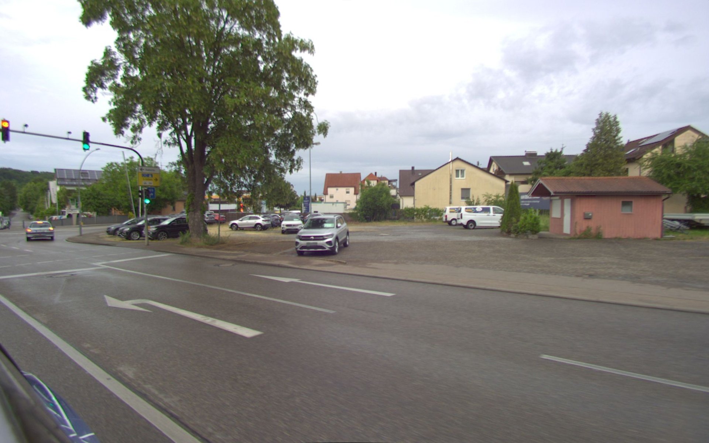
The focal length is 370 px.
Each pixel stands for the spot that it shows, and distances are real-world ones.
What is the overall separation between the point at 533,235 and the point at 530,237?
0.66 feet

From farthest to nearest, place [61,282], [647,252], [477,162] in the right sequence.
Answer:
[477,162]
[647,252]
[61,282]

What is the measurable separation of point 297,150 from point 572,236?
15.4 m

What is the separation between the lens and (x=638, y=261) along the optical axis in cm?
1175

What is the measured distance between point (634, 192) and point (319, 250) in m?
16.4

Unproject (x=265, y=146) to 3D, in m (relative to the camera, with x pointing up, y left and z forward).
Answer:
(4.24, 4.89, 21.63)

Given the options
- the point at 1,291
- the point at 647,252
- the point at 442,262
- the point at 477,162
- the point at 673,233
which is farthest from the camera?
the point at 477,162

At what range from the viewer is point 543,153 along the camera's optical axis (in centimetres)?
6121

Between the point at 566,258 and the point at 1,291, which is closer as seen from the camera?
the point at 1,291

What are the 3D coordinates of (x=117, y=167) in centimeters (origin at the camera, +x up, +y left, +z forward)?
(833, 3757, 5971)

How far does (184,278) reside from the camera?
977 cm

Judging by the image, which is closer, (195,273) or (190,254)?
(195,273)

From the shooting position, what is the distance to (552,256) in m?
13.4

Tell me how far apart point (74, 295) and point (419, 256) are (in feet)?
35.3

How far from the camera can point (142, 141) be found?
22.4 meters

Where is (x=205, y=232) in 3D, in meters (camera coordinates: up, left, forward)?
(-0.67, 8.15, 20.94)

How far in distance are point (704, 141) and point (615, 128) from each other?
8572 mm

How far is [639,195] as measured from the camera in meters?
19.1

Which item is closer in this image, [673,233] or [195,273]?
[195,273]

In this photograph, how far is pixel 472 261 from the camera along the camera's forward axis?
12570 millimetres

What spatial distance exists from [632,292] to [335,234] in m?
10.3

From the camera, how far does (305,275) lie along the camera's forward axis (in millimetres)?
10181

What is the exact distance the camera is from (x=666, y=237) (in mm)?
18474
